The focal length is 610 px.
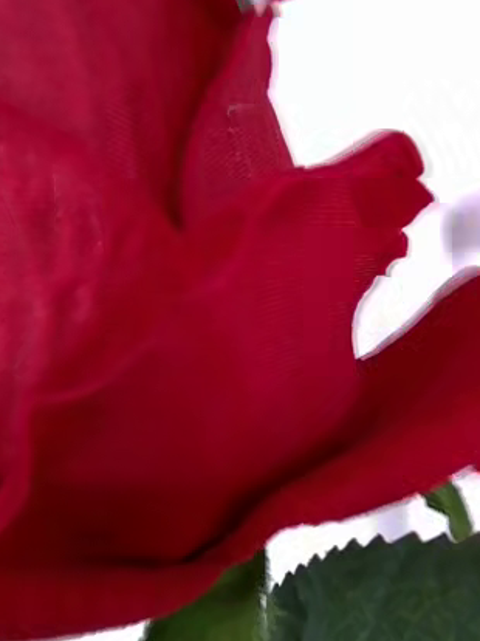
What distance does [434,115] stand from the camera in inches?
10.85

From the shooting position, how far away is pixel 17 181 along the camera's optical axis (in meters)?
0.145

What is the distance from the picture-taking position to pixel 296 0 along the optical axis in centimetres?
27.7

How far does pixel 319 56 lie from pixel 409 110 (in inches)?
1.82

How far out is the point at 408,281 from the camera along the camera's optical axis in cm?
28.3

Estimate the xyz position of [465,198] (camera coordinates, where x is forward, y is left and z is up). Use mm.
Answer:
(277, -102, 55)

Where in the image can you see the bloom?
[140,285]

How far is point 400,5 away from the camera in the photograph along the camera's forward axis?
273mm

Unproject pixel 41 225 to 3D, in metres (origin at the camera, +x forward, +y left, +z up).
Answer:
(0.143, 0.045, 0.021)

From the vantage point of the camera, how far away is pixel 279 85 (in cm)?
28.1

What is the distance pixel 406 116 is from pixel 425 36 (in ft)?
0.112

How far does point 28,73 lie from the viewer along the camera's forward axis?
0.159 metres

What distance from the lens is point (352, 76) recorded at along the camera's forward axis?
0.278m
